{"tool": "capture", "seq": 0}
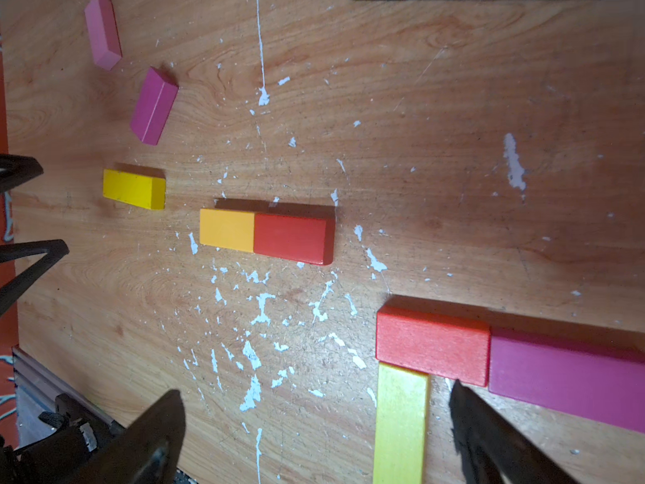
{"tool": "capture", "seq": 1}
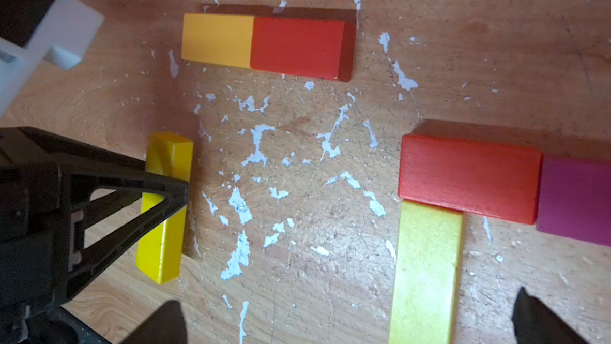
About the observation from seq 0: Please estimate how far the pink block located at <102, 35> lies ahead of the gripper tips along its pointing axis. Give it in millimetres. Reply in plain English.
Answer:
About 296 mm along the axis.
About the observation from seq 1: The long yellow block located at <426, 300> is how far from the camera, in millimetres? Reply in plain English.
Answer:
The long yellow block located at <426, 300> sits about 163 mm away.
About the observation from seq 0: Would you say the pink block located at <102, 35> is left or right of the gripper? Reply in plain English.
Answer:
Left!
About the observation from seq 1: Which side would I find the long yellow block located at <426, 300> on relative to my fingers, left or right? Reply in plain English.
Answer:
Right for the long yellow block located at <426, 300>.
